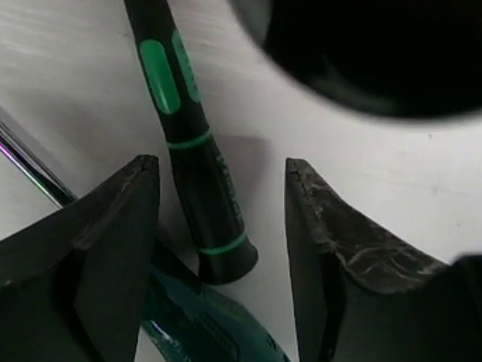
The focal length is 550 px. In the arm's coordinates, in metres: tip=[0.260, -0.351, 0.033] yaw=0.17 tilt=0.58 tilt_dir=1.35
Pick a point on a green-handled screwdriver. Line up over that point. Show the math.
Green-handled screwdriver: pixel (204, 188)
Going straight down, the gripper lands at: (214, 155)
Gap right in the image ≈ -0.004 m
Gap up in the image ≈ -0.010 m
Image right, in the arm's axes = (cos(yaw), sin(yaw)) = (cos(0.17), sin(0.17)) = (0.986, 0.169)
Image up, in the arm's axes = (-sin(yaw), cos(yaw)) = (-0.169, 0.986)
Move = gap right * image right + gap up * image up = -0.004 * (0.986, 0.169) + (-0.010) * (-0.169, 0.986) = (-0.002, -0.011) m
Goal = tip + move = (0.260, -0.351) + (-0.002, -0.011) = (0.258, -0.362) m
Length of the move = sqrt((-0.002)^2 + (-0.011)^2) = 0.011 m
Lined up to begin with (within 0.02 m)? 0.011 < 0.02, so yes
